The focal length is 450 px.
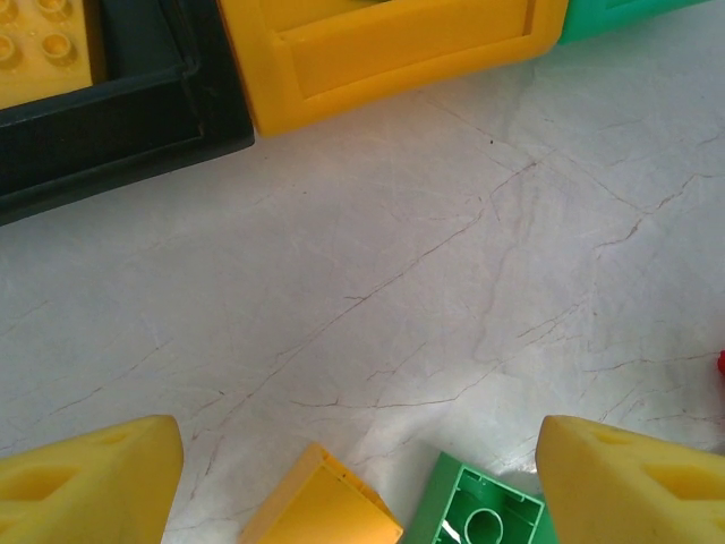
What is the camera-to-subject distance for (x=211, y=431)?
0.497ft

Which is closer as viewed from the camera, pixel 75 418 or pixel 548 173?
pixel 75 418

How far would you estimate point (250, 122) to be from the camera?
0.137 meters

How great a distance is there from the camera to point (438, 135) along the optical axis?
187 mm

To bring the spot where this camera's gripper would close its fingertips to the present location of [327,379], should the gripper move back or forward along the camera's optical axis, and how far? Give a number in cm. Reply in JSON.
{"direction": "forward", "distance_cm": 6.9}

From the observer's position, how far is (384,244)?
0.174m

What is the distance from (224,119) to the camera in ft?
0.434

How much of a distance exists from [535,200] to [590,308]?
0.051 m

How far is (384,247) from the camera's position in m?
0.174

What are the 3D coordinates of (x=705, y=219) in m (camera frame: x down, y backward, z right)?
(-0.025, -0.203, 0.162)

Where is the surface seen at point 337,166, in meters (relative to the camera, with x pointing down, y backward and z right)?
(-0.043, -0.176, -0.008)

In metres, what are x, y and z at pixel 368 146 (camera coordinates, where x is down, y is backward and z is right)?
(-0.051, -0.180, 0.005)

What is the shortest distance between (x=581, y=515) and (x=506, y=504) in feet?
0.277

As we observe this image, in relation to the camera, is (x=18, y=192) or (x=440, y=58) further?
(x=440, y=58)

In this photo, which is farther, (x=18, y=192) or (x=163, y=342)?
(x=163, y=342)

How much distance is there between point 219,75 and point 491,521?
0.161m

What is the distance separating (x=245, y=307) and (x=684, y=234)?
7.70 inches

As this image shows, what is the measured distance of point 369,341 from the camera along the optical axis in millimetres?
167

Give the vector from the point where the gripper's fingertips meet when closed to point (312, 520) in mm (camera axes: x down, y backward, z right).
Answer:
(34, -31, -13)

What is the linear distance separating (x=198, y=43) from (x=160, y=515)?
11.3 cm

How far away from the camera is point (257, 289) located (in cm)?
16.3

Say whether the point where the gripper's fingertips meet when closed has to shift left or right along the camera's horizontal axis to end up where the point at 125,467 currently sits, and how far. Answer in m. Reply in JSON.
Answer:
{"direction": "left", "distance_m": 0.039}

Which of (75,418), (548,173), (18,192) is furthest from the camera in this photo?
(548,173)

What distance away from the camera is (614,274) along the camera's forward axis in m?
0.190

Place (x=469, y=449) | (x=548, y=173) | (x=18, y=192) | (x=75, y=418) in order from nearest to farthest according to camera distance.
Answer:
(x=18, y=192) < (x=75, y=418) < (x=469, y=449) < (x=548, y=173)

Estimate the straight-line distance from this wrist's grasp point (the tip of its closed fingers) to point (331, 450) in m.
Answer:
0.071
